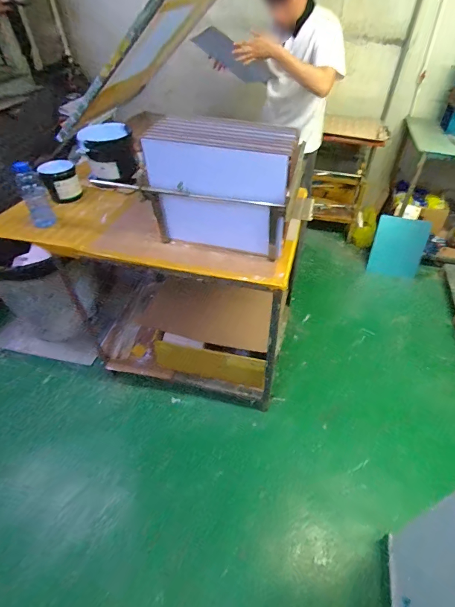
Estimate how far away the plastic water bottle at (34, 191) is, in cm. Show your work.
Edges: (19, 161), (48, 227)
Physical size ≈ 24.0 cm
Size in the image = √((48 - 19)² + (227 - 161)²) = 72 px
Focal length ≈ 340 px
Depth = focal length × physical size / size in the image = 340 × 24.0 / 72 = 113.3 cm
